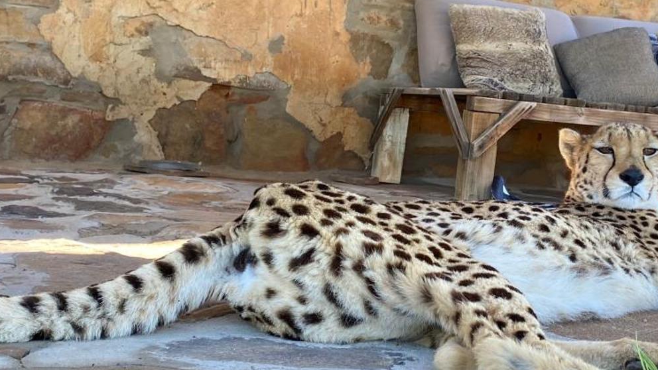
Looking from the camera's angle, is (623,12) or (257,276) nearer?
(257,276)

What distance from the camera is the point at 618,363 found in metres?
1.75

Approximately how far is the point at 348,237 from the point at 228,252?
27cm

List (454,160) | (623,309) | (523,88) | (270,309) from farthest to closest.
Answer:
(454,160) → (523,88) → (623,309) → (270,309)

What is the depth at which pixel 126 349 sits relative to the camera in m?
1.88

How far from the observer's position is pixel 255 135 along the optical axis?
6242 mm

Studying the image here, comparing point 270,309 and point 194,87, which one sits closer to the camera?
point 270,309

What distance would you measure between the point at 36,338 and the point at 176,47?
14.3 feet

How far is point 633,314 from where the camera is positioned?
2626 mm

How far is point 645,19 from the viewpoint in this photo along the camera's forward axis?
6.93 metres

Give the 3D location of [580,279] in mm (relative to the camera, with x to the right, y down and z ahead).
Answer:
(700, 266, 2544)

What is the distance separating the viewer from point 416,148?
21.3 feet

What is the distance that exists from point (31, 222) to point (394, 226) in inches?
78.0

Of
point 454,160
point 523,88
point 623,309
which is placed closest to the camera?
point 623,309

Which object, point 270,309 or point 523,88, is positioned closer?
point 270,309

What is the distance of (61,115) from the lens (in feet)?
19.5

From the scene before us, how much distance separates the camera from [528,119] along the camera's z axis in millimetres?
5854

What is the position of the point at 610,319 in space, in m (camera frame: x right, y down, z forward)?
(0.78, 0.38, 2.53)

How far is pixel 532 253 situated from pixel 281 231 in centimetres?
81

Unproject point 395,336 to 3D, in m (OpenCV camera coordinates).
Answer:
(0.15, 0.33, 2.05)

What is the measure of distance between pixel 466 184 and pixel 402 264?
10.2 feet

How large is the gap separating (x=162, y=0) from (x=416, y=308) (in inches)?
177

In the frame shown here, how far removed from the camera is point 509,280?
2.40 metres
